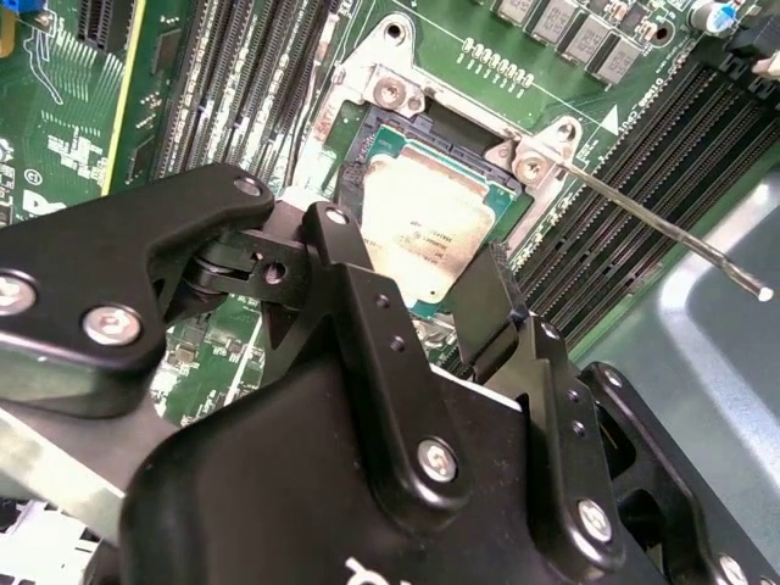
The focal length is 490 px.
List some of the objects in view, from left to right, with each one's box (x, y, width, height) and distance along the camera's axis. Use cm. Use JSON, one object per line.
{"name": "green motherboard", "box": [0, 0, 780, 424], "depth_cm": 13.6}
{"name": "black memory slot", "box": [155, 0, 52, 178], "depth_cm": 12.1}
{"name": "black memory slot", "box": [158, 0, 74, 177], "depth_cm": 12.1}
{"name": "black memory slot", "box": [186, 0, 68, 168], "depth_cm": 12.2}
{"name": "black memory slot", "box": [213, 0, 66, 161], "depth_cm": 12.3}
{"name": "black memory slot", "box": [225, 0, 81, 165], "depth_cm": 12.3}
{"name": "black memory slot", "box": [256, 1, 72, 181], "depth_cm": 13.1}
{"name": "black memory slot", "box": [516, 63, 201, 232], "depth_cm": 13.0}
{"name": "black memory slot", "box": [534, 85, 205, 229], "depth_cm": 13.7}
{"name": "black memory slot", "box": [551, 104, 211, 221], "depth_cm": 14.4}
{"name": "black memory slot", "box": [564, 122, 216, 218], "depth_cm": 17.6}

